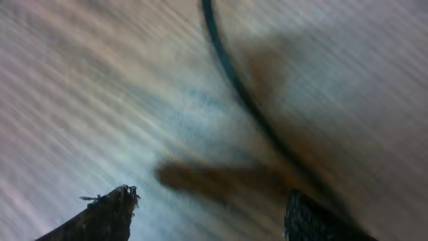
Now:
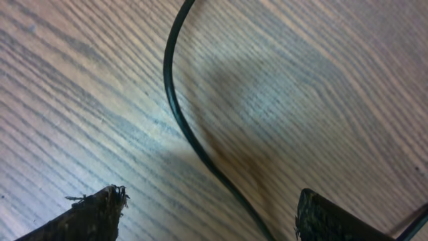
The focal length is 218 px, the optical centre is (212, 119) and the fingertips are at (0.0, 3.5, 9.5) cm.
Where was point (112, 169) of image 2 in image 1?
[141, 159]
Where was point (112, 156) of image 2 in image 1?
[141, 143]
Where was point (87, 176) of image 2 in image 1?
[112, 169]
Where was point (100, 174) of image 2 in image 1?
[128, 165]
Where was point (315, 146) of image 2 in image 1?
out of view
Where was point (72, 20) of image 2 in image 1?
out of view
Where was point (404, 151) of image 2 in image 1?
out of view
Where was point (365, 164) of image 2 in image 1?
out of view
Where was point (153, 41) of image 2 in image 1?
out of view
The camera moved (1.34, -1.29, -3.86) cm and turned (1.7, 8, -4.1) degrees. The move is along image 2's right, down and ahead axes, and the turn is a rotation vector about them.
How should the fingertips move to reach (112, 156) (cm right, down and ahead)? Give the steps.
In image 1: (141, 143)
Lens distortion: small, but the parallax is too slight for a reliable depth
Depth by eye ≈ 14.5 cm
Right of the camera = (x - centre x) * depth / focal length = (112 - 212) * 14.5 / 218 = -6.7 cm
Down from the camera = (y - centre y) * depth / focal length = (156 - 119) * 14.5 / 218 = 2.5 cm
Offset = (right, down, depth) - fingertips = (-6.7, 2.5, 14.5) - (0.0, 3.5, 9.5) = (-6.7, -1.0, 5.0) cm
If I closed now, would that point be between the fingertips? no
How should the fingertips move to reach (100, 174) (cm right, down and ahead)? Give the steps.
In image 1: (128, 165)
Lens distortion: small
Corrected for the turn = (128, 165) rotated by (-1.7, -8, 4.1) degrees = (86, 167)
Disparity in x = 86 - 100 = -14 px
Pixels from centre = 86 - 212 = -126 px
Depth = (focal length * move right - pixels from centre * move ahead) / disparity = (218 * 1.34 - (-126) * (-3.86)) / (-14) = (292.12 - 486.36) / (-14) = -194.24 / (-14) = 13.9 cm
Right of the camera = (x - centre x) * depth / focal length = (100 - 212) * 13.9 / 218 = -7.1 cm
Down from the camera = (y - centre y) * depth / focal length = (174 - 119) * 13.9 / 218 = 3.5 cm
Offset = (right, down, depth) - fingertips = (-7.1, 3.5, 13.9) - (0.0, 3.5, 9.5) = (-7.1, 0.0, 4.4) cm
If I closed now, would that point be between the fingertips? no
